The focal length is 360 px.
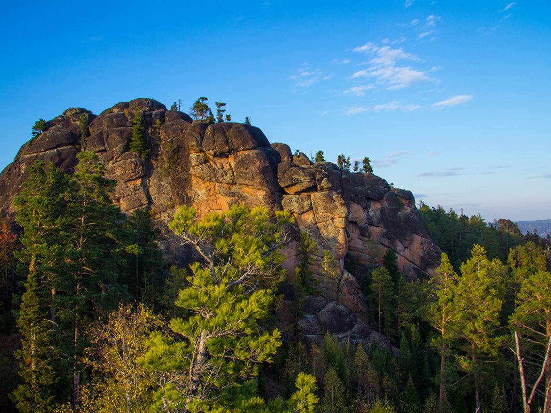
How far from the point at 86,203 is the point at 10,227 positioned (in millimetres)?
23049

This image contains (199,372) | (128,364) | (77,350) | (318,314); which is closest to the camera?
(199,372)

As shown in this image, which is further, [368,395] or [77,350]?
[368,395]

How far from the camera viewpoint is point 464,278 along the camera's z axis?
93.1ft

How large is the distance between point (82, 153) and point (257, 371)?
24663mm

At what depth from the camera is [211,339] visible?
1066cm

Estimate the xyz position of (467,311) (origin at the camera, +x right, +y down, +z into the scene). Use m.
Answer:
(15.38, 8.36, 28.41)

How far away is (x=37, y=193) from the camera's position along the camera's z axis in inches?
933

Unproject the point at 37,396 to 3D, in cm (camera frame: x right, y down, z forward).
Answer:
(-1217, 974, 1889)

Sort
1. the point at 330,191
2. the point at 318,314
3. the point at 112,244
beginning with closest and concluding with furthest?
1. the point at 112,244
2. the point at 318,314
3. the point at 330,191

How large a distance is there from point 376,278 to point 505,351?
14.2 m

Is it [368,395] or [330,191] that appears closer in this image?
[368,395]

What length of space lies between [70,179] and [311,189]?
1147 inches

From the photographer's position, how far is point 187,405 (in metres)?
10.1

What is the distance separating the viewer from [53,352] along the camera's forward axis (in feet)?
65.8

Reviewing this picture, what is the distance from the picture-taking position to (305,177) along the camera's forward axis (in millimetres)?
46808

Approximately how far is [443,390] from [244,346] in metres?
23.2

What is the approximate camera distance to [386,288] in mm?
42435

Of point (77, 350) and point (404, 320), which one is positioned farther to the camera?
point (404, 320)

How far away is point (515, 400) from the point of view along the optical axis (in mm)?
29474

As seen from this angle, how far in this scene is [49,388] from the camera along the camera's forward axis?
65.5 feet

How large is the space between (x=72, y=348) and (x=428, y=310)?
91.1 feet

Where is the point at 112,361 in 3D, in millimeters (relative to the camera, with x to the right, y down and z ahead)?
(-6649, 6357, 14987)
